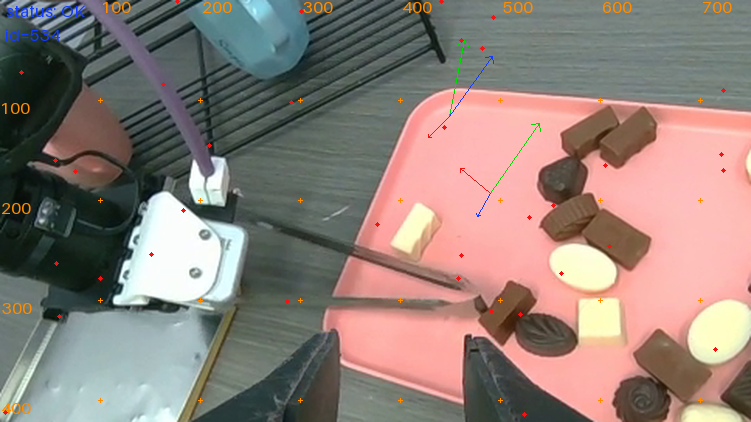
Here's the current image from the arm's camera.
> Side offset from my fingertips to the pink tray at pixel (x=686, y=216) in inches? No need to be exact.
right by 7
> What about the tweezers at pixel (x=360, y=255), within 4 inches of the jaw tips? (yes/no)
no
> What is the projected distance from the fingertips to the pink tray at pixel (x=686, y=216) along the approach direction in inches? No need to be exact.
7
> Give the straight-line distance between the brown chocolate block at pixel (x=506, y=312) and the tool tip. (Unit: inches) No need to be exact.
9
